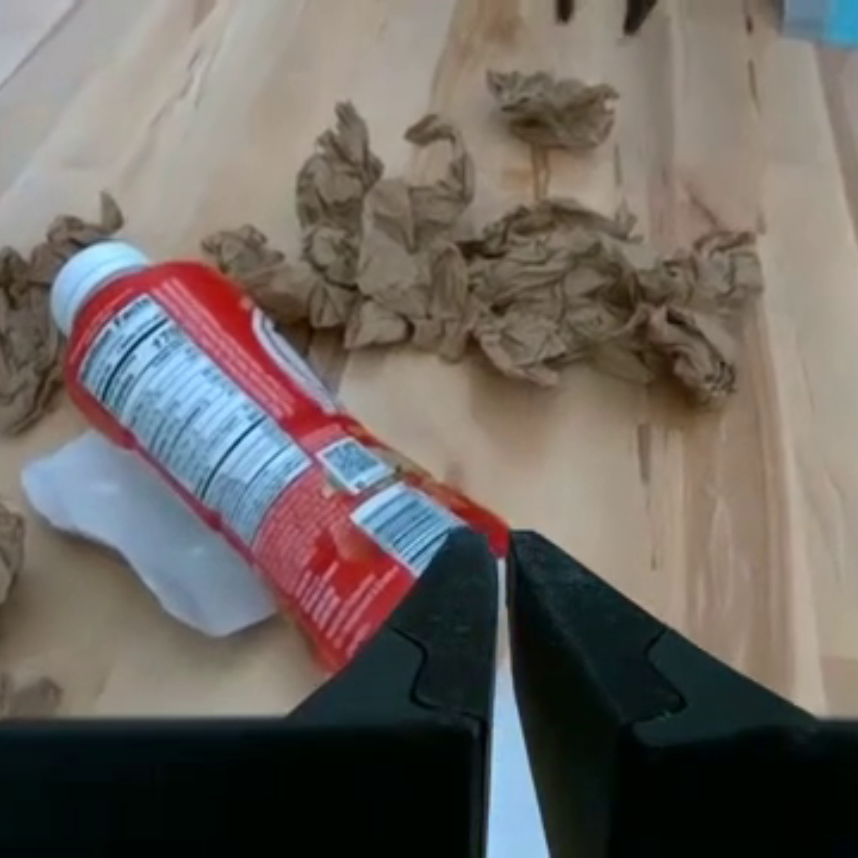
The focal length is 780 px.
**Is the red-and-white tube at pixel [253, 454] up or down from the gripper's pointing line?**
down

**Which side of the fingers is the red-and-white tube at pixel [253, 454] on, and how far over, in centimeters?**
left: 6.1cm

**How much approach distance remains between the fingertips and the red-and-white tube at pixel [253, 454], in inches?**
4.0in

